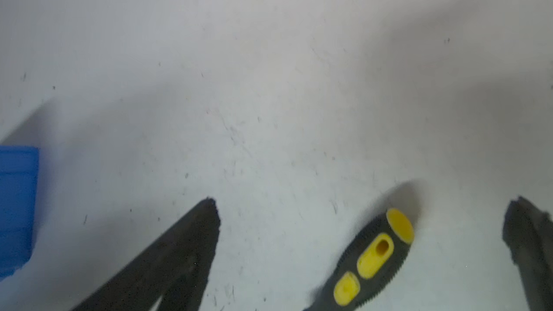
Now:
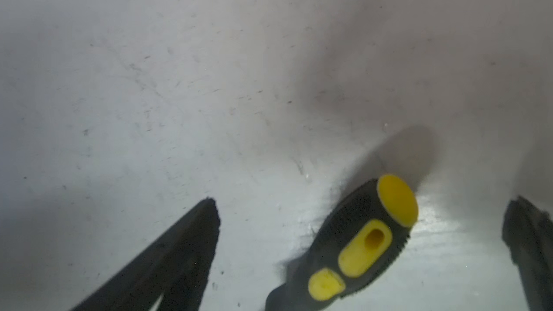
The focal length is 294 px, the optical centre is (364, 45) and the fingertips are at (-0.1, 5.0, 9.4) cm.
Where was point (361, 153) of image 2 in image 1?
[378, 198]
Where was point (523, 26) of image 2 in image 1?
[481, 114]
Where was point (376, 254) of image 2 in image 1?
[383, 260]
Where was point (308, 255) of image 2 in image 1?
[334, 272]
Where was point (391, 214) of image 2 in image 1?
[394, 230]
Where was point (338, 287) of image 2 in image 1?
[355, 289]
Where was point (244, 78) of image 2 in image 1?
[305, 140]
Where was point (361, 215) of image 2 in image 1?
[374, 230]
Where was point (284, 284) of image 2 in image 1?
[313, 303]
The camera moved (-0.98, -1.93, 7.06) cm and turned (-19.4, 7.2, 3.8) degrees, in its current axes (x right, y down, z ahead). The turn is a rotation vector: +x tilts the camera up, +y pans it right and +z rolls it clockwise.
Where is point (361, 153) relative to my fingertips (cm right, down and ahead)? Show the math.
In image 1: (378, 198)
Lens distortion: small, but non-square pixels can throw off triangulation
Estimated depth ~ 12.1 cm
Right of the camera ~ -0.1 cm
Down from the camera ~ 4.2 cm
Offset = (right, down, depth) - fingertips = (-0.1, 4.2, 12.1) - (-0.1, 5.0, 9.4) = (0.0, -0.8, 2.7) cm
Would closing now pinch that exact spot? no
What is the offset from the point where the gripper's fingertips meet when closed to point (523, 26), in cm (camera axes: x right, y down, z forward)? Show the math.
In image 1: (481, 114)
Lens distortion: small
With the camera's turn undone = (481, 114) rotated by (19.4, -7.2, -3.8) degrees = (439, 6)
Shift in x = 439 - 523 = -84 px
Pixels from centre = 439 - 364 = 75 px
Depth = (focal length * move right - pixels from centre * move ahead) / shift = (294 * (-0.98) - 75 * 7.06) / (-84) = (-288.12 - 529.5) / (-84) = -817.62 / (-84) = 9.7 cm
Right of the camera = (x - centre x) * depth / focal length = (523 - 364) * 9.7 / 294 = 5.2 cm
Down from the camera = (y - centre y) * depth / focal length = (26 - 45) * 9.7 / 294 = -0.6 cm
Offset = (right, down, depth) - fingertips = (5.2, -0.6, 9.7) - (-0.1, 5.0, 9.4) = (5.3, -5.6, 0.3) cm
Would closing now pinch that exact spot? no
